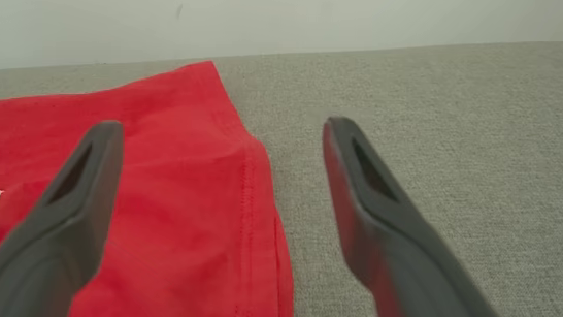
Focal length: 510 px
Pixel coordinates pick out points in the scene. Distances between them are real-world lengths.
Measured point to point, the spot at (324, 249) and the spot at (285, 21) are 39 centimetres apart.
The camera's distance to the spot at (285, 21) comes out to 58 centimetres.
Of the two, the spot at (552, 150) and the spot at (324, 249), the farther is the spot at (552, 150).
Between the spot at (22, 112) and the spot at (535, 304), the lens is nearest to the spot at (535, 304).
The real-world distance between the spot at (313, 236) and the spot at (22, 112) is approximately 19 centimetres.
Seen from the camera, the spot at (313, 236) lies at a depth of 25 centimetres.
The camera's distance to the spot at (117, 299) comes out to 21 centimetres.
